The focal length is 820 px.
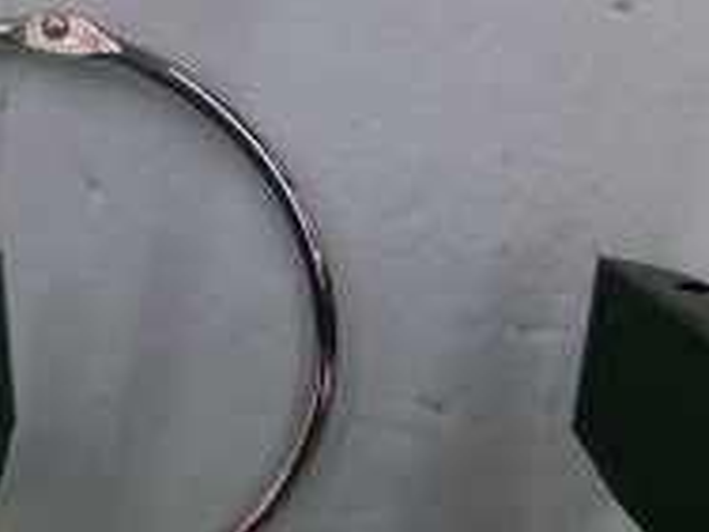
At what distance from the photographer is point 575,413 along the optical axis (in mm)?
117

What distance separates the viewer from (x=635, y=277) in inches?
3.61

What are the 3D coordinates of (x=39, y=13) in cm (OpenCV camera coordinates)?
(-4.2, -3.4, 10.4)

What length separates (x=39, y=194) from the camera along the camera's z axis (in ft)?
0.357

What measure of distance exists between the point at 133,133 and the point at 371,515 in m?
0.064

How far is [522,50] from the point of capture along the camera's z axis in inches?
4.45

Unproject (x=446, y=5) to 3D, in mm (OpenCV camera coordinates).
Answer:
(12, -34, 111)

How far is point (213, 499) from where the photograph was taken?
0.118m

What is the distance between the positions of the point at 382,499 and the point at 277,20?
0.069 metres

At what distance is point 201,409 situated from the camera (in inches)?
4.56

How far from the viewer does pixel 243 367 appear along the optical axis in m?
0.115

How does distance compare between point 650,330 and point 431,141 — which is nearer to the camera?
point 650,330

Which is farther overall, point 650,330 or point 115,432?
point 115,432

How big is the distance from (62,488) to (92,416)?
1.2 centimetres

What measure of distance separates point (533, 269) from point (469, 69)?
0.093 feet

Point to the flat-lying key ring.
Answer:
[314, 315]

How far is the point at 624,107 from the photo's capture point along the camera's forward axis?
115mm
